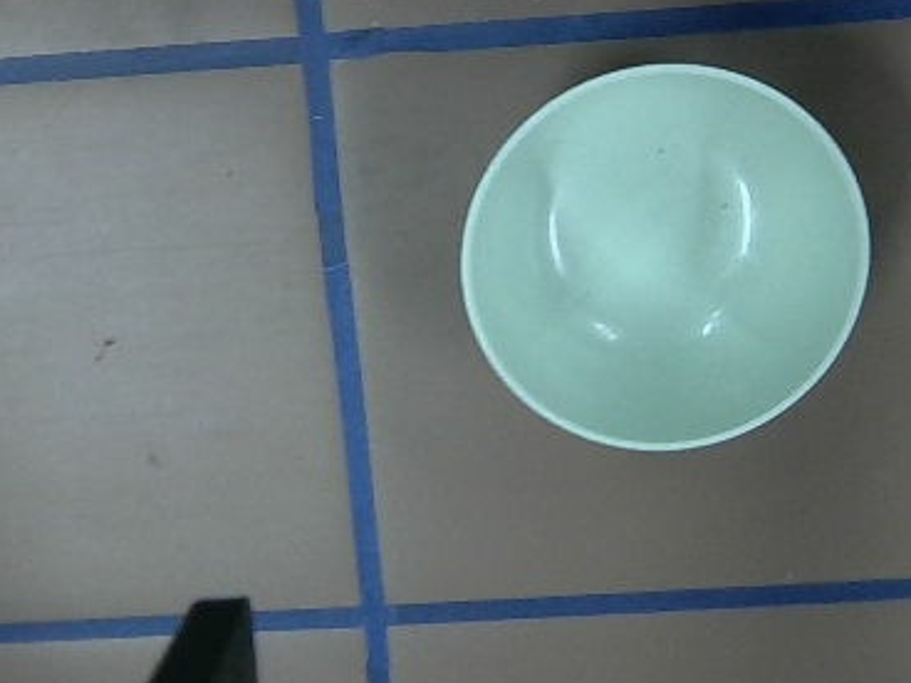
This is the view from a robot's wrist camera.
Is the green bowl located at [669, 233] sitting left or right of the fingertips?
Answer:
right
Along the tool's pointing axis, how far past the tip is the green bowl, in inches?
Answer:
10.8 in
End effector frame, image vertical: up or down toward the green bowl?
Answer:
up
